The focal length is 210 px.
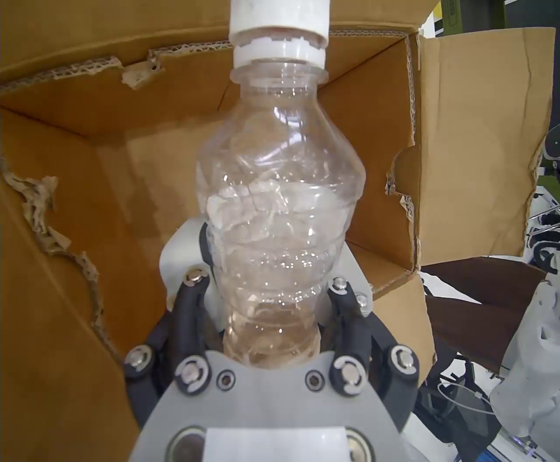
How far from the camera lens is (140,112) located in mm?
190

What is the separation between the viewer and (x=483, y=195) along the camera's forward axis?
0.660 ft

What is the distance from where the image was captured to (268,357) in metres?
0.091

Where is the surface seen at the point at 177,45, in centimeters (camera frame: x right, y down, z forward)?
(-5.4, -10.6, 11.2)

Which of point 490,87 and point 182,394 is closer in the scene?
point 182,394

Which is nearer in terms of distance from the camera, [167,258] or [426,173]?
[167,258]

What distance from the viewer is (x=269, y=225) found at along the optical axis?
74 millimetres

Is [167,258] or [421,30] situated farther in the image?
[421,30]

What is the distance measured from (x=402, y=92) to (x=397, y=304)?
21.2 centimetres

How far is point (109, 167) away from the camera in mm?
235

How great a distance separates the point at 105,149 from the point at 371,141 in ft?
0.997

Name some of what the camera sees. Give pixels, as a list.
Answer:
- clear plastic bottle (280,174)

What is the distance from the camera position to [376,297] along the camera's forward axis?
0.719 feet

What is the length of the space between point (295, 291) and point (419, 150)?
20.0cm

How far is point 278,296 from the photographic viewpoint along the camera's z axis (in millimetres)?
84

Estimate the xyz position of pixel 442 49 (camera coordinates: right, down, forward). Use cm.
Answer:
(14.7, -15.8, 16.1)

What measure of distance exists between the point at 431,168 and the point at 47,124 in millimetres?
333

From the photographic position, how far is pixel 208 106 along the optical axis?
0.738 ft
